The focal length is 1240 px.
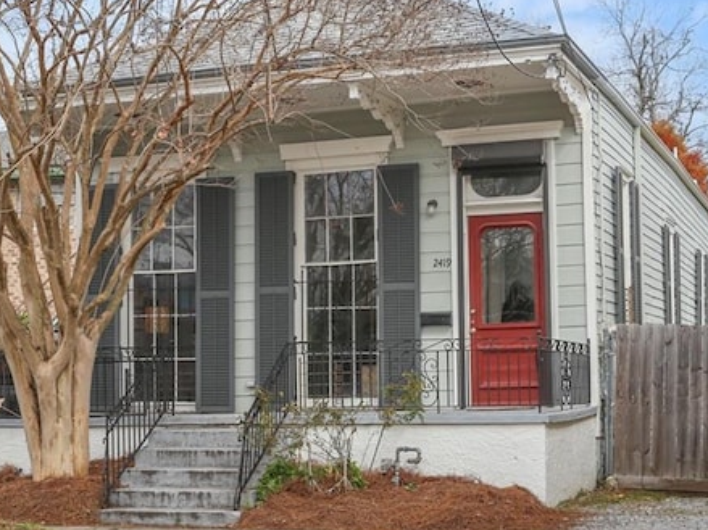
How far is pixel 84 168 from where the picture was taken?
12.0 m

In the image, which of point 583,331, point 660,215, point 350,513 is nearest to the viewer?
point 350,513

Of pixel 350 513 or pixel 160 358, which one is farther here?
pixel 160 358

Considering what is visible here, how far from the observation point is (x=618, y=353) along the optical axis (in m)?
13.8

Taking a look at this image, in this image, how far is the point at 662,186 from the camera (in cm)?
1810

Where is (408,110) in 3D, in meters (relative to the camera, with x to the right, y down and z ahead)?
(0.56, -1.59, 12.74)

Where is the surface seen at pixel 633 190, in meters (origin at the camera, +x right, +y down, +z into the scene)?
(3.46, -0.92, 15.35)

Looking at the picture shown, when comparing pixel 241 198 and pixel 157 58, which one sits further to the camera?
pixel 241 198

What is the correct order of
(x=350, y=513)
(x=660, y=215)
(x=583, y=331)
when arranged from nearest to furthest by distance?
(x=350, y=513)
(x=583, y=331)
(x=660, y=215)

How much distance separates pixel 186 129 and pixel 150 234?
231 cm

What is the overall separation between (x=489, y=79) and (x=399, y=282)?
8.20 ft

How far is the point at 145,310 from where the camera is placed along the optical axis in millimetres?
15045

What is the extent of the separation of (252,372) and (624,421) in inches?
169

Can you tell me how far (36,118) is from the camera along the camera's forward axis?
37.0 ft

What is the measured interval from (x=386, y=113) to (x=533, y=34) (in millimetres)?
1830

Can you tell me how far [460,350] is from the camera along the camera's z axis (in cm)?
1249

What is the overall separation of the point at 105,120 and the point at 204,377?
3333 mm

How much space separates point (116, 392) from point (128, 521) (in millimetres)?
3378

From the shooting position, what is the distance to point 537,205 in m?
13.6

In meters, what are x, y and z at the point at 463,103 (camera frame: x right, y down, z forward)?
(1.21, -1.78, 13.67)

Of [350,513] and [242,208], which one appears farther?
[242,208]

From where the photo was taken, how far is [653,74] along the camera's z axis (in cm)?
4065

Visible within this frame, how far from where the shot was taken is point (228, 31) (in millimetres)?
11566
